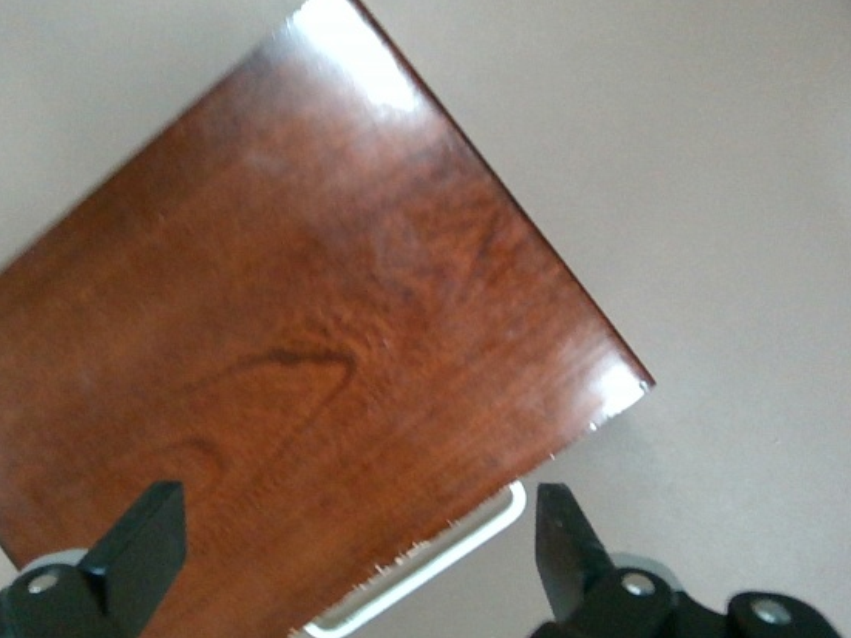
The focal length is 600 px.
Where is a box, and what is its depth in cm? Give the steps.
Location: (284, 328)
Edge pixels: (11, 558), (497, 180)
Size in the image = √((497 - 11)² + (558 - 180)²) = 616 px
Physical size ≈ 34.1 cm
Distance from the camera = focal length × physical size / size in the image = 600 × 34.1 / 616 = 33.2 cm
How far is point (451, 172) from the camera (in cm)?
29.8
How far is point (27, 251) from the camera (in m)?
0.328
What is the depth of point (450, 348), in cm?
30.2
